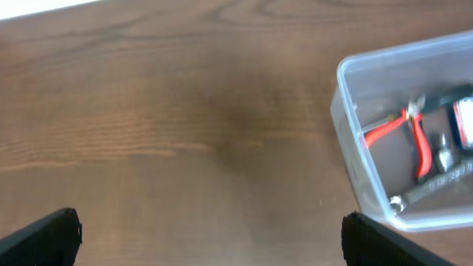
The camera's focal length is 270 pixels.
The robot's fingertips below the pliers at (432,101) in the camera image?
Yes
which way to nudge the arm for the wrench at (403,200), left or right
Right
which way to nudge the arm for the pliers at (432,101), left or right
Right
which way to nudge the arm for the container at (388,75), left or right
Right
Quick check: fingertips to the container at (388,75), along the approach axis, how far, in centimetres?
~26.6 centimetres
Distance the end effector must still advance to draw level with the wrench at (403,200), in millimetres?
~186 millimetres
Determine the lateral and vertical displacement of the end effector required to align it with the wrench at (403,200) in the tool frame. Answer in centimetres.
Right: 23.5 centimetres, down: 15.0 centimetres
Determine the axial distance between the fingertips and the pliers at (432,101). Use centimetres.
~24.3 centimetres
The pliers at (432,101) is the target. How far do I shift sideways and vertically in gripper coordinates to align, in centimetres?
Right: 27.4 centimetres, down: 4.2 centimetres
